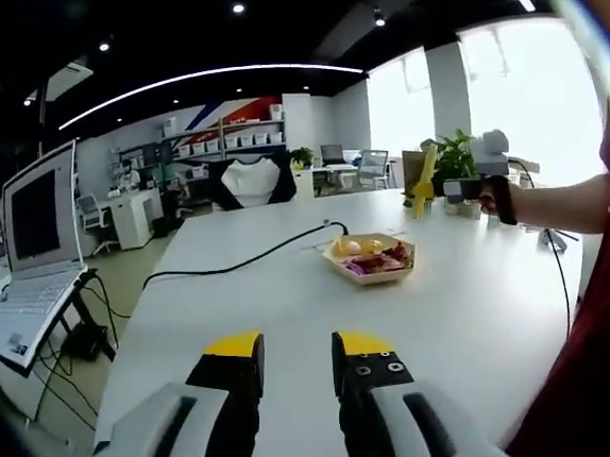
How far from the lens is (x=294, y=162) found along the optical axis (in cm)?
325.2

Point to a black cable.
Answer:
(240, 265)

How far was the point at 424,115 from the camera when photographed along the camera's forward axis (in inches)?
101.50

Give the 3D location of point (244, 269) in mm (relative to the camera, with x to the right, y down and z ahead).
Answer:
(-140, 95, 502)

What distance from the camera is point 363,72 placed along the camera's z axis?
136.06 inches

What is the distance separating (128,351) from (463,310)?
57.0 cm

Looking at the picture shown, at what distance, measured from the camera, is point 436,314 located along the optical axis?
306 millimetres

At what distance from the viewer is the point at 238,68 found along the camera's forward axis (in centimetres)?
278.8

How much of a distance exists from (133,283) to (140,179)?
3021 millimetres

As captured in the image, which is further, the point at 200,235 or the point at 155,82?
the point at 155,82

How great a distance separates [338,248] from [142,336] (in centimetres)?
45.4

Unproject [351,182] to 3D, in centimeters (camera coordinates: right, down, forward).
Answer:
(65.1, -65.2, 306.3)

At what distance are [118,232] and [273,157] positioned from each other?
2.755 metres

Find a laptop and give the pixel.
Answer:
[28,248]

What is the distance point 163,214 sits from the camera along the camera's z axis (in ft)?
11.151

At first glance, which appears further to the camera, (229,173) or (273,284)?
(229,173)

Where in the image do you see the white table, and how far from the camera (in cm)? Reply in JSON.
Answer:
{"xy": [453, 311], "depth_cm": 30.0}

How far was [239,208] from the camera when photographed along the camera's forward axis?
3.651 ft

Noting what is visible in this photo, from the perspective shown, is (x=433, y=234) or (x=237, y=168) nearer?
(x=433, y=234)

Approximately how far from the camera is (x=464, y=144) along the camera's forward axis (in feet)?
2.455
